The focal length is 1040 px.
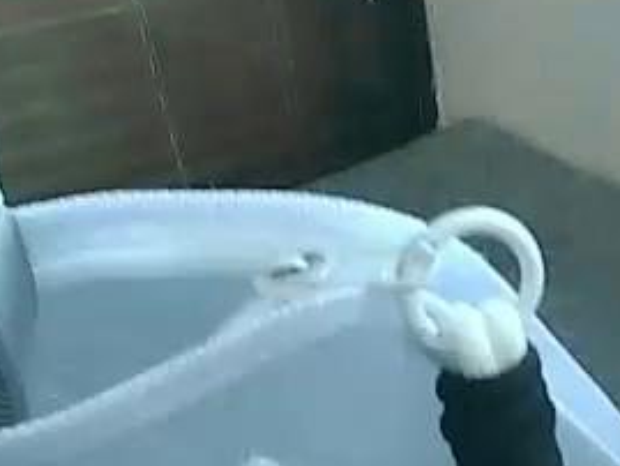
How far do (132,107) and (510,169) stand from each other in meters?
0.242

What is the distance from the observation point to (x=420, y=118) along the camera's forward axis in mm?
776

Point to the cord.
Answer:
(501, 441)

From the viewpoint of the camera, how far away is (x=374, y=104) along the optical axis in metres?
0.756

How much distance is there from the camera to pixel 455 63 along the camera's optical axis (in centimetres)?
72.1

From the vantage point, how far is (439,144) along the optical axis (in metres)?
0.709

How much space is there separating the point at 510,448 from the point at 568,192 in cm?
47.9

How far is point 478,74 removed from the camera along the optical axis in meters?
0.704

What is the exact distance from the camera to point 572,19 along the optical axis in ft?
1.993

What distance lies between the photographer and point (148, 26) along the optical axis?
68.0 centimetres

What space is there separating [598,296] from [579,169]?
0.154 metres

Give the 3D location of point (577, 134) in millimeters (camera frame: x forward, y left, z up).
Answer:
(635, -165, 61)

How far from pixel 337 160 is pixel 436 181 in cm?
12.2

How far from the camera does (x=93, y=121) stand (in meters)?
0.683

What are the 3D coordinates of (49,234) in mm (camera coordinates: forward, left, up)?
(207, 49, -1)

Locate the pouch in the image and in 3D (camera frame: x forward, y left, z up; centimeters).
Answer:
(222,363), at (18.3, 1.5, -2.3)
